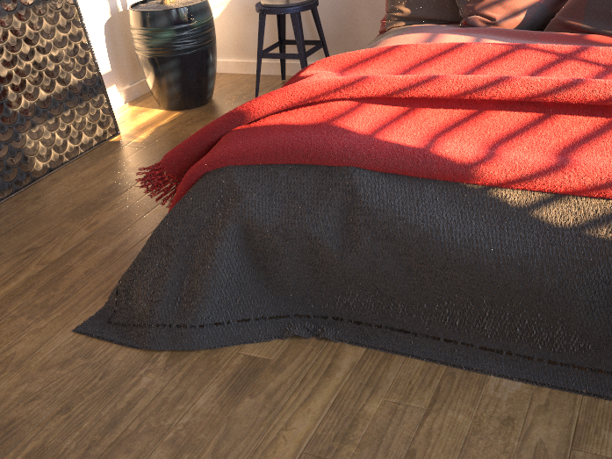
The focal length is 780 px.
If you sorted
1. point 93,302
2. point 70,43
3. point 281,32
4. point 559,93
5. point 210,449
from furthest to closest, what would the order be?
1. point 281,32
2. point 70,43
3. point 93,302
4. point 559,93
5. point 210,449

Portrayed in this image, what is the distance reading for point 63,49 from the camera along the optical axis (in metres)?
3.60

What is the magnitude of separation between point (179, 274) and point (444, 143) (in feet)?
2.72

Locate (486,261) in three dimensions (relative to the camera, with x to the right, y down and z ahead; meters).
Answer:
(0.44, 0.08, 1.88)

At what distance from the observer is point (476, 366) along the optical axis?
6.55ft

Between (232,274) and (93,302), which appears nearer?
(232,274)

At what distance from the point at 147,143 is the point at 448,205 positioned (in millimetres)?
2163

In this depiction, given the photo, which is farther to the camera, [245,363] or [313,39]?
[313,39]

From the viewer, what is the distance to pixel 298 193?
83.3 inches

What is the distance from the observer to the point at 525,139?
2002mm

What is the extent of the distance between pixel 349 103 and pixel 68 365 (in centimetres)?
109

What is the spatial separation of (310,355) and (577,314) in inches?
27.8

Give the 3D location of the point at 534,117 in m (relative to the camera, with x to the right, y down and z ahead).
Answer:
(0.60, -0.30, 2.05)

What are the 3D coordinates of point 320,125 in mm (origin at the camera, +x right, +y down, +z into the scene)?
(40, -293, 2199)

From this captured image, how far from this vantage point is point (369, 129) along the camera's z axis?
2137mm

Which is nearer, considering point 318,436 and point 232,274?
point 318,436

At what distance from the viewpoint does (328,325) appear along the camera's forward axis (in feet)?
7.23

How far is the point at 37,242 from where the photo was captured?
2.91 metres

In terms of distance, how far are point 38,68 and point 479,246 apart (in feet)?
7.81

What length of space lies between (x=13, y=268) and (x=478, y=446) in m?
1.77

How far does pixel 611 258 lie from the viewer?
176 centimetres

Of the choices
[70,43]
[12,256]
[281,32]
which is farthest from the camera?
[281,32]

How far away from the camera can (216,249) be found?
2165 millimetres
